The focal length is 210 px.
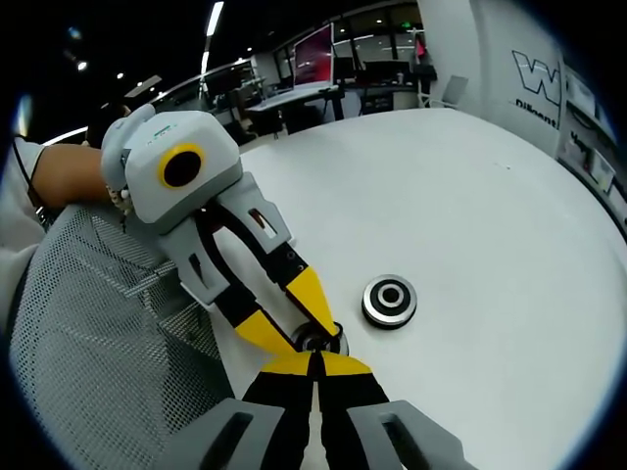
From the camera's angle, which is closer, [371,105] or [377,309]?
[377,309]

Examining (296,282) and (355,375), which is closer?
(355,375)

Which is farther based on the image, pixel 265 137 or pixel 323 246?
pixel 265 137

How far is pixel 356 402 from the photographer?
5.7cm

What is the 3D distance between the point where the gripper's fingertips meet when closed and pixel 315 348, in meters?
0.008

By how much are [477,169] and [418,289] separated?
307 millimetres

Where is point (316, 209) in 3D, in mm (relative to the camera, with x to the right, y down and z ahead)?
(1, -52, 259)

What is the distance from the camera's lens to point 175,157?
7.9 centimetres

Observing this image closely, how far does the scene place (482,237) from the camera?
0.184 meters

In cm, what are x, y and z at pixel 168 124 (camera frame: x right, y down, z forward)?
(-7.8, -6.7, 7.4)

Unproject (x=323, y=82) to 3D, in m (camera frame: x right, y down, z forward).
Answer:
(0.024, -0.541, 0.508)

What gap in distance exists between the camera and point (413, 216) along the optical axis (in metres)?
0.222

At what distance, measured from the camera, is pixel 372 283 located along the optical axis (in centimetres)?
15.7

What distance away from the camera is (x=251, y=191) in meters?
0.138

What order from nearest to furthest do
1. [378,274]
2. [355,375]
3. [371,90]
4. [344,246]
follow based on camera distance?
[355,375], [378,274], [344,246], [371,90]

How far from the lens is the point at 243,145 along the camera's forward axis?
305.3 centimetres

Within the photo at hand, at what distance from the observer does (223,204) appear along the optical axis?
130 mm

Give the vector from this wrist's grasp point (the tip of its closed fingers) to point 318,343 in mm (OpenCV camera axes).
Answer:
(-2, 2, 7)

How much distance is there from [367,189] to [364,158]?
11.0 centimetres

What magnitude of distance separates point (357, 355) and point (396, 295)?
5.4cm

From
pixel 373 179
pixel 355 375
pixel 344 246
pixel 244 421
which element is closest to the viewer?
pixel 244 421

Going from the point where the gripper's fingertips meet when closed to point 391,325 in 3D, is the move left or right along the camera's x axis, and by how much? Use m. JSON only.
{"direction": "right", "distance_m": 0.050}

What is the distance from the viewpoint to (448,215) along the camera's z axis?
21.5 cm

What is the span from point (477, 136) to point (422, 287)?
604 mm

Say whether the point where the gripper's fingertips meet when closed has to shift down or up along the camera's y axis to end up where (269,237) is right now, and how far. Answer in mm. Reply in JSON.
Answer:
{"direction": "up", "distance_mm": 70}

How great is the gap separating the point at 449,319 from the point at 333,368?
0.116 meters

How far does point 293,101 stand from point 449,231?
1.855ft
